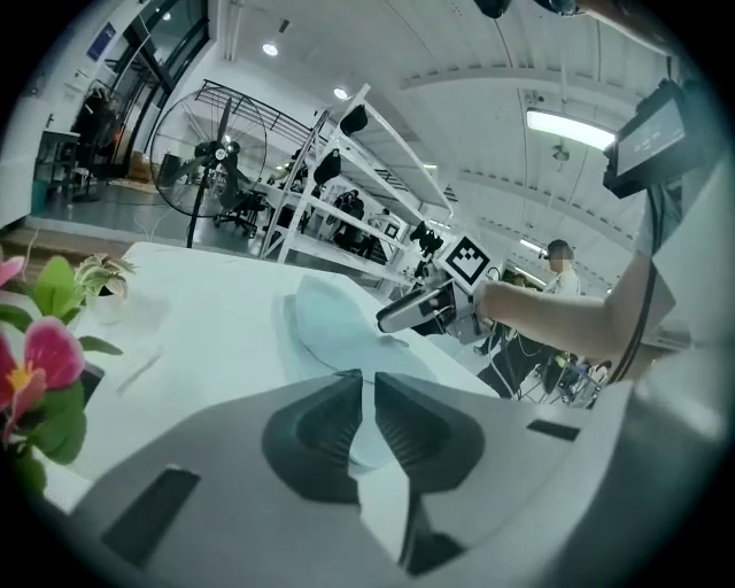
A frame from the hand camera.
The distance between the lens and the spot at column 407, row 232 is 270.2 cm.
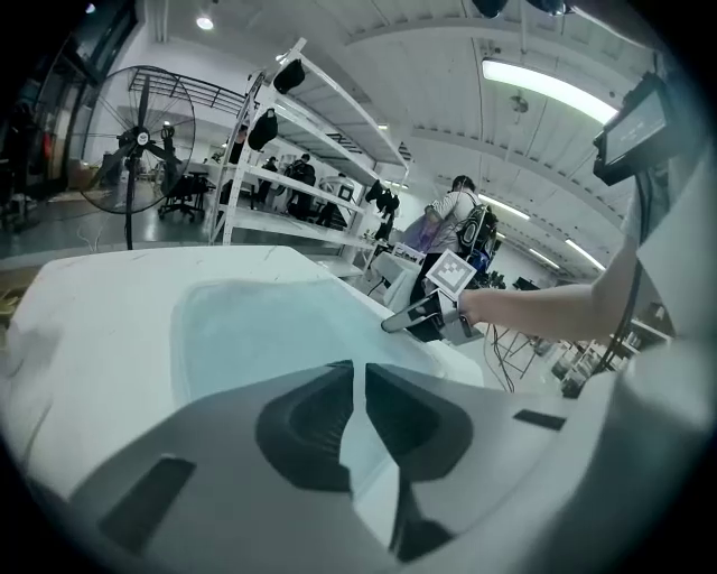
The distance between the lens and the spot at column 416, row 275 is 154.8 cm.
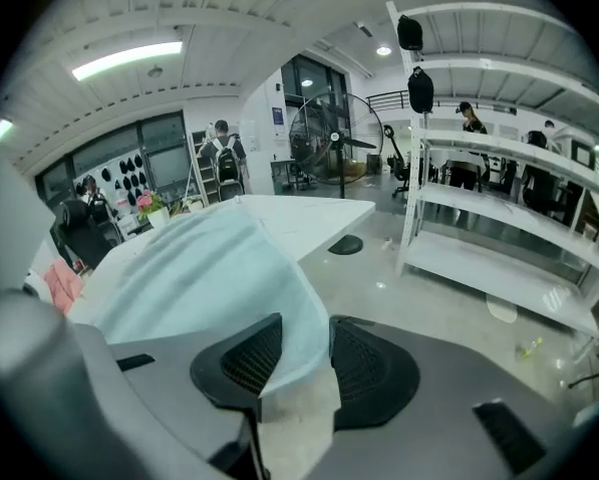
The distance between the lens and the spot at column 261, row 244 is 17.7 cm.
